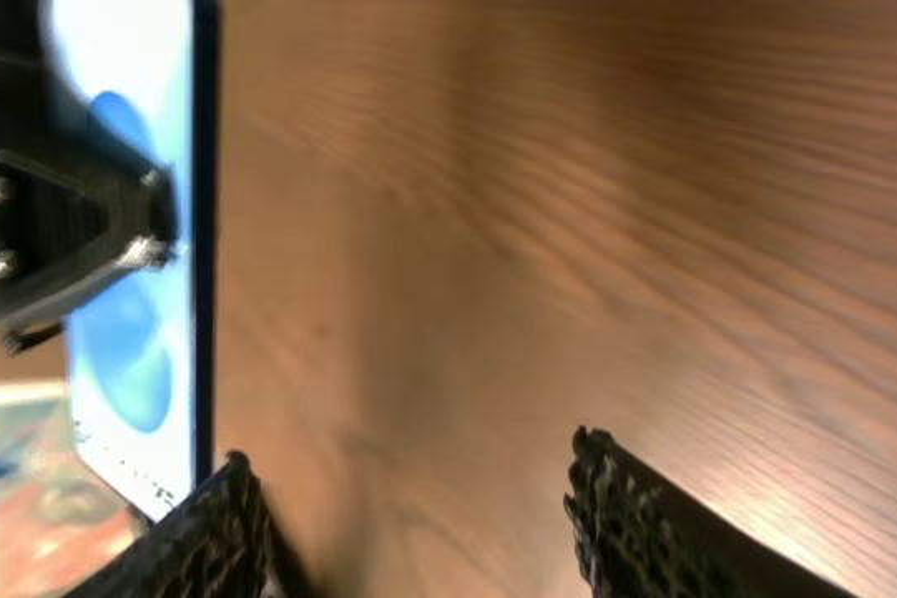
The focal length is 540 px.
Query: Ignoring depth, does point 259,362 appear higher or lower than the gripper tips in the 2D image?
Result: higher
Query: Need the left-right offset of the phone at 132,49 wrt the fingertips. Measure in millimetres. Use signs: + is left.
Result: 65
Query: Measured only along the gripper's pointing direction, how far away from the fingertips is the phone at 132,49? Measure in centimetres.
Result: 7.1
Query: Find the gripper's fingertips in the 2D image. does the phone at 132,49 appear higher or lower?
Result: higher
